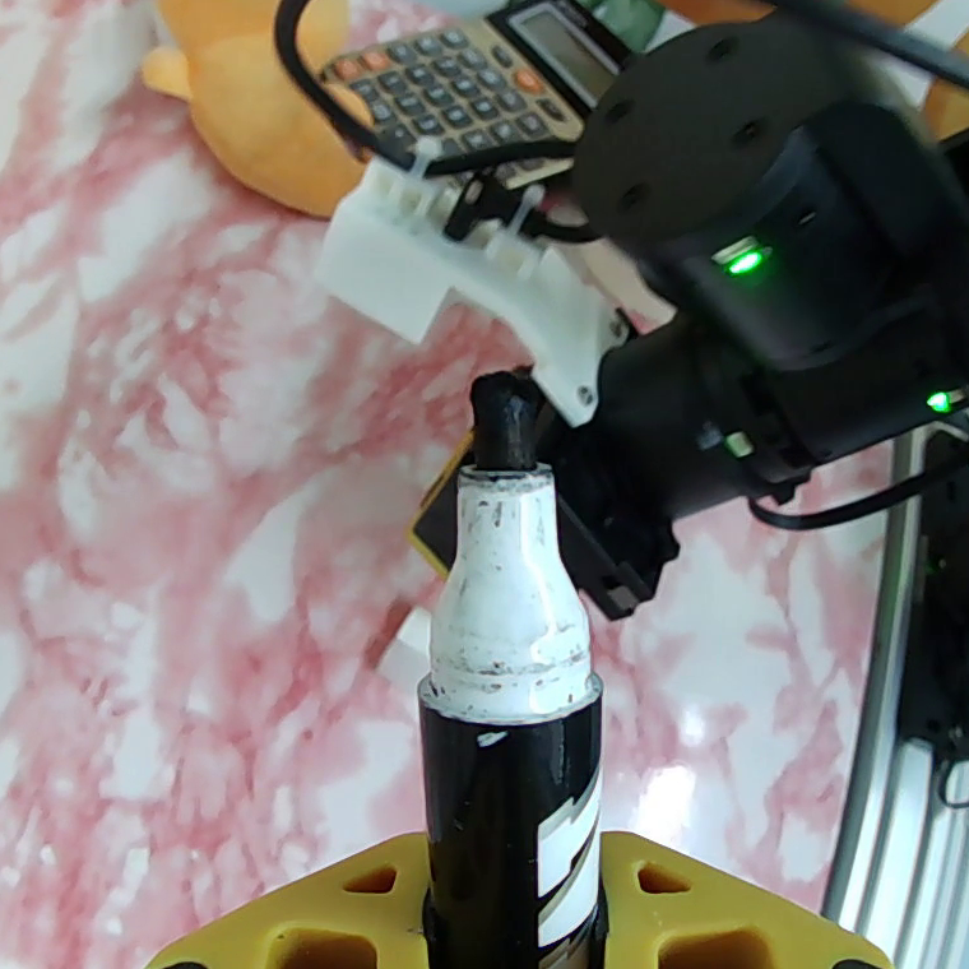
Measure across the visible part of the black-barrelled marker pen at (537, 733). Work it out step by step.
True size ≈ 1.4 cm
Edge pixels: (423, 735), (600, 732)
Size in pixels = √((600 − 423)² + (735 − 732)²) = 177 px
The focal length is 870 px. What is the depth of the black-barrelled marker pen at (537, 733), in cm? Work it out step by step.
Depth = focal length × true size ÷ size in pixels = 870 × 1.4 ÷ 177 = 6.9 cm
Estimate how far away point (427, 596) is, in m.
0.355
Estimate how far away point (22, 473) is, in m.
0.326
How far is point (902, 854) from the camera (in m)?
0.355
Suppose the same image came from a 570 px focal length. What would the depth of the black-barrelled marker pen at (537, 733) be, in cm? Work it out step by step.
Depth = focal length × true size ÷ size in pixels = 570 × 1.4 ÷ 177 = 4.5 cm
